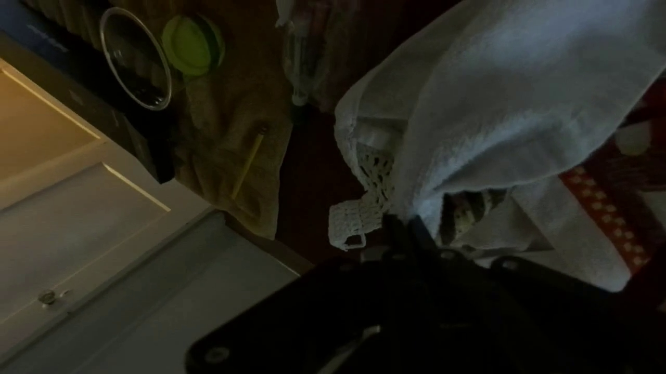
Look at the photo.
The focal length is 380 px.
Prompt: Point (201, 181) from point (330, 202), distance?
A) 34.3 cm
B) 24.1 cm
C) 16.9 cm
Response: B

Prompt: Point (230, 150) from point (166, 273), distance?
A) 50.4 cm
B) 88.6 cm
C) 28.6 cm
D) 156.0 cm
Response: D

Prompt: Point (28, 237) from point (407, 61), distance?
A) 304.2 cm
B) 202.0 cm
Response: B

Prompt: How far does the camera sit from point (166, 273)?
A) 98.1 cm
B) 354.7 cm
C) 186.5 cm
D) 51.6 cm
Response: C

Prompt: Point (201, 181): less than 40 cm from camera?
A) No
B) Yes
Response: A

